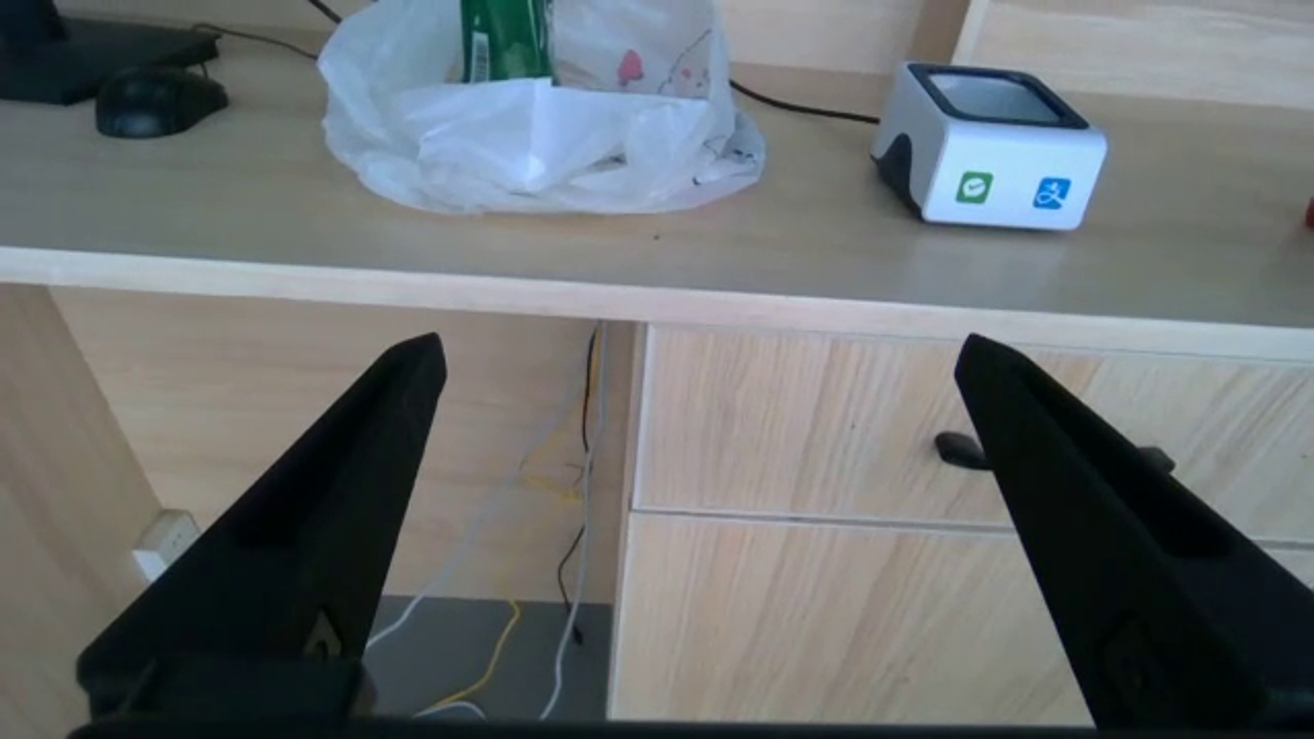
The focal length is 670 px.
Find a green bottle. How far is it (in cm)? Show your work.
Location: (504, 37)
Edge pixels: (463, 42), (547, 39)
Span in pixels = sqrt((547 - 463)^2 + (42 - 39)^2) = 84 px
Actual span ≈ 5.5 cm
Distance = focal length * actual span / span in pixels = 670 * 5.5 / 84 = 43.9 cm
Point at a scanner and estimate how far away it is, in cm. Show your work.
Location: (992, 150)
Edge pixels: (876, 138), (1105, 158)
Span in pixels = sqrt((1105 - 876)^2 + (158 - 138)^2) = 230 px
Actual span ≈ 13.0 cm
Distance = focal length * actual span / span in pixels = 670 * 13.0 / 230 = 37.9 cm
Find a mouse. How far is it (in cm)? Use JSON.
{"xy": [150, 103], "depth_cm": 41.1}
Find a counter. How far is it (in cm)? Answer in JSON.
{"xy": [411, 235], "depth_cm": 32.3}
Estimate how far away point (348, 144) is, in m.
0.37
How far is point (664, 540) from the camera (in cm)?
40.9
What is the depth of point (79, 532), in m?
0.92
